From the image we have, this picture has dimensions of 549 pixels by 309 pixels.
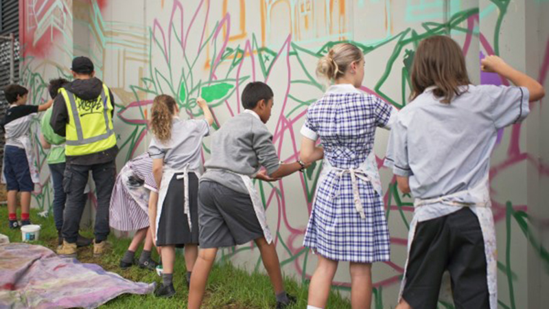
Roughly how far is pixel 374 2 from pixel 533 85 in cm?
138

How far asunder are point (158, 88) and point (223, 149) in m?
2.37

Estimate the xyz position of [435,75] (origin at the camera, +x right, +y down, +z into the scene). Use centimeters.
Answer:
(68, -33, 219)

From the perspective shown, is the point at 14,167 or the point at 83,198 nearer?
the point at 83,198

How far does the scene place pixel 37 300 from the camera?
143 inches

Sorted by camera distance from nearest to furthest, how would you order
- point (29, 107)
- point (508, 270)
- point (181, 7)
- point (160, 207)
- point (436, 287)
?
point (436, 287) → point (508, 270) → point (160, 207) → point (181, 7) → point (29, 107)

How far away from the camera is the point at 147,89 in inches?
216

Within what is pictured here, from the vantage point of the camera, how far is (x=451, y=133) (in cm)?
215

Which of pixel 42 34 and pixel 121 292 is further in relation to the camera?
pixel 42 34

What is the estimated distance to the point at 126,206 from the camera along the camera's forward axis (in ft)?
16.3

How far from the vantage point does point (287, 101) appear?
3.92 meters

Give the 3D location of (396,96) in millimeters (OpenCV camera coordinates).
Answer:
(748, -356, 3164)

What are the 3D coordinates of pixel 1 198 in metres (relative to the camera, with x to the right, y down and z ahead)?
(-4.82, 0.77, 9.09)

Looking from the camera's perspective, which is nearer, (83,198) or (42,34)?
(83,198)

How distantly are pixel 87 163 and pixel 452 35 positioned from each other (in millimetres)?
3555

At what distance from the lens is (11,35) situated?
9.25 m

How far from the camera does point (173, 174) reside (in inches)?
153

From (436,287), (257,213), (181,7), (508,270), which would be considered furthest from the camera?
(181,7)

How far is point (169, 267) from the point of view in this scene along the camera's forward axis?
12.7ft

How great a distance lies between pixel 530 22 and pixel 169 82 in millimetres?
3436

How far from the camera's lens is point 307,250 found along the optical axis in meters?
3.80

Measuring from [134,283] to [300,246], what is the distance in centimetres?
132

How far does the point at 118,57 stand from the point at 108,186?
5.41ft
